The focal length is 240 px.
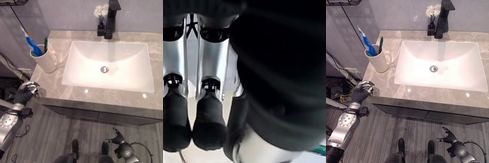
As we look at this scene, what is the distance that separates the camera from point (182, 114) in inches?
4.99

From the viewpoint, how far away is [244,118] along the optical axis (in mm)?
109

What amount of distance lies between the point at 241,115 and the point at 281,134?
0.114 feet

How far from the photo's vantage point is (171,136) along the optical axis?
115 mm

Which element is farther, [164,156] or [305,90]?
[164,156]

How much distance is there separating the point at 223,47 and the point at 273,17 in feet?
0.24

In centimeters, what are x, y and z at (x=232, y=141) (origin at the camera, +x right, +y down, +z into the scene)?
(-0.6, 3.0, 11.8)

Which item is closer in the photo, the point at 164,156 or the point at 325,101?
the point at 325,101

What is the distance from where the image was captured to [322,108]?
0.07m

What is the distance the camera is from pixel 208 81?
139mm

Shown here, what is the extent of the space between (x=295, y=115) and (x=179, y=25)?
75 millimetres

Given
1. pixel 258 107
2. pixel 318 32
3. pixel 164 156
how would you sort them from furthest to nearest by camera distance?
1. pixel 164 156
2. pixel 258 107
3. pixel 318 32

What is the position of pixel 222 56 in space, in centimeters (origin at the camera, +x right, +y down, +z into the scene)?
(-1.2, -1.3, 13.1)

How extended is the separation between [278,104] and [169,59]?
80mm

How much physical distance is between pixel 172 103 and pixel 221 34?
0.05 meters

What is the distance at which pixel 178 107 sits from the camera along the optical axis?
12.9 centimetres

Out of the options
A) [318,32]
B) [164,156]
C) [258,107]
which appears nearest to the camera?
[318,32]

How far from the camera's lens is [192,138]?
11.7cm

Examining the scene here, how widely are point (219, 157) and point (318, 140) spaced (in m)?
0.17

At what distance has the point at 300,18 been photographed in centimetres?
5.5

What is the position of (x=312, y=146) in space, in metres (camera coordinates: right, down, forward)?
(0.023, 0.023, 0.087)

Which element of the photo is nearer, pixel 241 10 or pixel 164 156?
pixel 241 10

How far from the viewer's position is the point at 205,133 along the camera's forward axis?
11.2 cm
